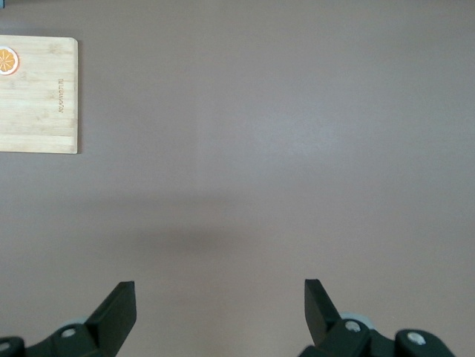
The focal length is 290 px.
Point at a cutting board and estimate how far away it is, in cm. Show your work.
Pixel: (38, 66)
Opposite edges: (38, 37), (38, 152)
Apparent size = 152 - 37 = 115 px
Physical size: about 23.5 cm
Distance from the camera = focal length * physical size / apparent size = 290 * 23.5 / 115 = 59.3 cm
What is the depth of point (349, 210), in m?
0.612
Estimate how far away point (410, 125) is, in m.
0.596
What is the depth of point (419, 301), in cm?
62.4
